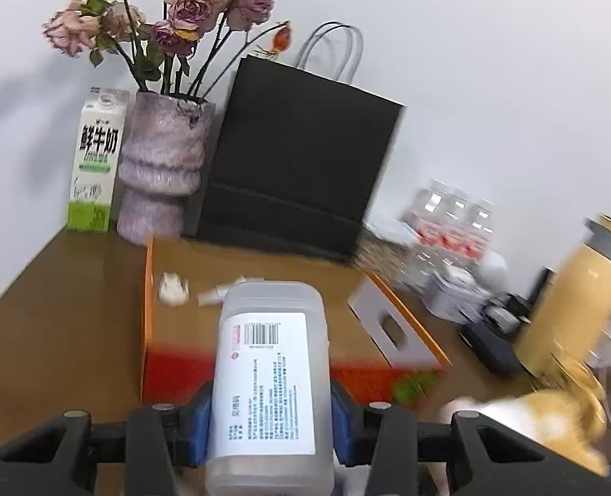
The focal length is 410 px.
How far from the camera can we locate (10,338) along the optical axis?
32.4cm

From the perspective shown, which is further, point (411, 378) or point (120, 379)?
point (411, 378)

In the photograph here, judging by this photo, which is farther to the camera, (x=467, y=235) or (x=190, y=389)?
(x=467, y=235)

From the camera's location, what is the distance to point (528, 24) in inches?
25.48

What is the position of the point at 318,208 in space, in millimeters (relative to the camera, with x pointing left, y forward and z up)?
(-21, 628, 61)

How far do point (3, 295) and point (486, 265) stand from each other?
0.84 m

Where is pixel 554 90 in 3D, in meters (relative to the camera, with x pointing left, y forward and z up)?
(-0.543, 0.710, 0.354)

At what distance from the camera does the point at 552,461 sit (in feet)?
0.21

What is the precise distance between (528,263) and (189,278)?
0.77 metres

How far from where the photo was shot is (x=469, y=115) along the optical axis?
2.337ft

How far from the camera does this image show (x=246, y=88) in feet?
1.80

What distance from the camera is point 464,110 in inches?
27.90

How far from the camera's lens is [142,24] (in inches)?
18.29

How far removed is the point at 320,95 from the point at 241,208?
20.9 centimetres

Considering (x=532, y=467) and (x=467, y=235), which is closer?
(x=532, y=467)

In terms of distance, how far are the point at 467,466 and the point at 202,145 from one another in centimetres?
58.0

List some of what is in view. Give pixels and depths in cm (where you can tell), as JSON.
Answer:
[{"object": "open orange-and-red cardboard box", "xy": [150, 317]}, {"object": "yellow thermos", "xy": [585, 295], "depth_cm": 56.1}, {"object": "white barcode label", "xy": [271, 387], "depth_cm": 11.9}, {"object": "milk carton", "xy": [95, 160], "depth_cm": 55.3}, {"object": "black paper bag", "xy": [298, 160], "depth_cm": 59.6}]

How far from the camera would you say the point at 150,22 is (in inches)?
22.17
